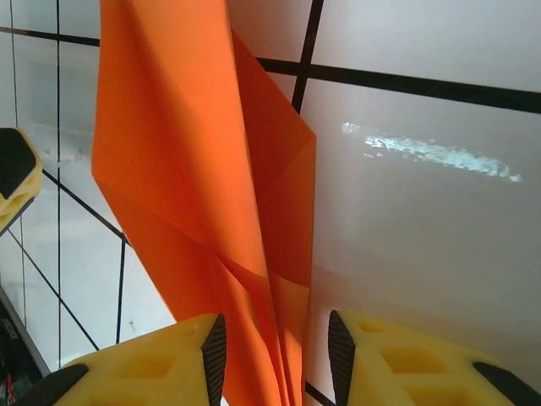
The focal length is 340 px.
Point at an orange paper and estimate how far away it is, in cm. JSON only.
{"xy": [204, 156], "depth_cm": 10.2}
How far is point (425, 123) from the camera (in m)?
0.081
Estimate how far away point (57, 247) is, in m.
0.267
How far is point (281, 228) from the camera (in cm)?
10.8
